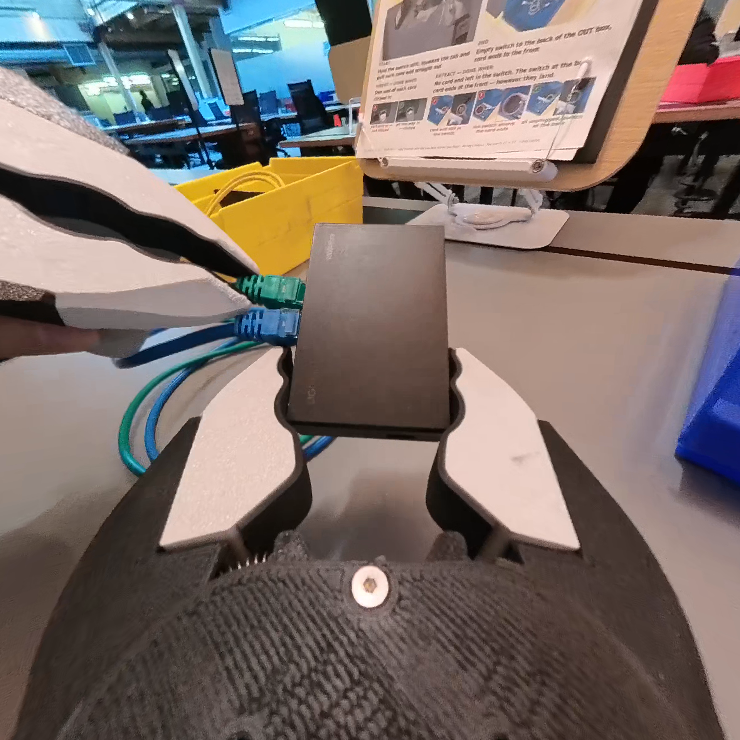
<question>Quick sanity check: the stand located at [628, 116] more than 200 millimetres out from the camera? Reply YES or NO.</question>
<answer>YES</answer>
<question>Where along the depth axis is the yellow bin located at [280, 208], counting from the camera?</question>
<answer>Approx. 384 millimetres</answer>
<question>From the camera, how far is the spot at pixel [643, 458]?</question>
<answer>Approx. 184 millimetres</answer>
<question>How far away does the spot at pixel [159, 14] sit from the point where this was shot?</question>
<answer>Approx. 4958 millimetres</answer>
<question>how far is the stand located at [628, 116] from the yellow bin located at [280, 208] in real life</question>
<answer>Approx. 362 millimetres</answer>
